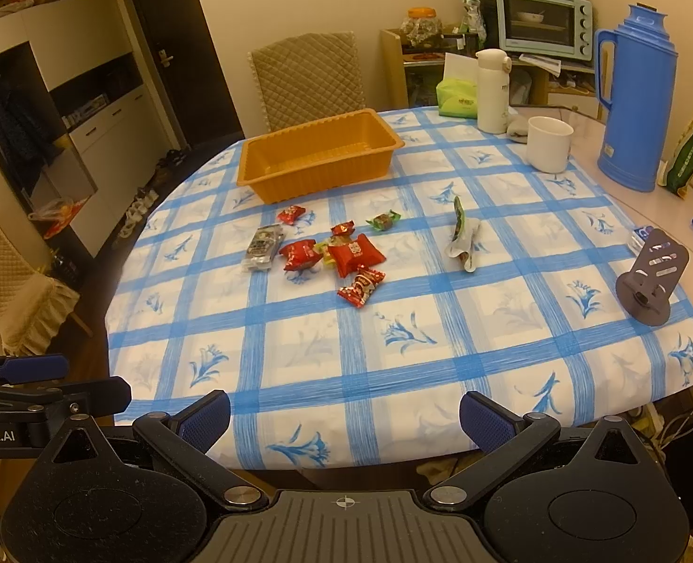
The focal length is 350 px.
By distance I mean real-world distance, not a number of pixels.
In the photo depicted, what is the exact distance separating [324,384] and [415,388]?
8.9 centimetres

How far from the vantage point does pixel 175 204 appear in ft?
2.25

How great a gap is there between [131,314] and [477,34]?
1.50 m

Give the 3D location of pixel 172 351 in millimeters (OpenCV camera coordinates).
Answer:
(-221, 86, 403)

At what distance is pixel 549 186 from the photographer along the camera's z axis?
20.09 inches

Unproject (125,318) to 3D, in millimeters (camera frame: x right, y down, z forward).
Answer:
(-342, 51, 466)

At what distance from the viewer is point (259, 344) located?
1.272ft

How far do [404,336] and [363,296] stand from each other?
0.07 meters

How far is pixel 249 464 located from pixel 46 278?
5.870 feet

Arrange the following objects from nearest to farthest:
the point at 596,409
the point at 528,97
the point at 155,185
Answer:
the point at 596,409 → the point at 528,97 → the point at 155,185

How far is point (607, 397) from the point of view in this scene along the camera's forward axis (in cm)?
27.2

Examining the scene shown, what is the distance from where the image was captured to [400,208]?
0.52m

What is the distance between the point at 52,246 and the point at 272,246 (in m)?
2.30

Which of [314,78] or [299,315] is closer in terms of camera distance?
[299,315]

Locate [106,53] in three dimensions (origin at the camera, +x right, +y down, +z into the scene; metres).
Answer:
(-1.953, -1.943, 1.931)

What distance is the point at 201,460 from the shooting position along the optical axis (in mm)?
66

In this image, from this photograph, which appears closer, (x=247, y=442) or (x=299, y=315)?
(x=247, y=442)

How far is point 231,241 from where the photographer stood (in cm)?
53.9

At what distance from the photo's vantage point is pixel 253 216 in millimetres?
579

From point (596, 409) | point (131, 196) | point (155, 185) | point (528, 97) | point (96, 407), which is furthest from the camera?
point (155, 185)

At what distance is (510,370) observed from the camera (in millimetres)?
309

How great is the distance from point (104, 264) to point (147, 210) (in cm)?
57.0

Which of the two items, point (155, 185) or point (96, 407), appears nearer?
point (96, 407)
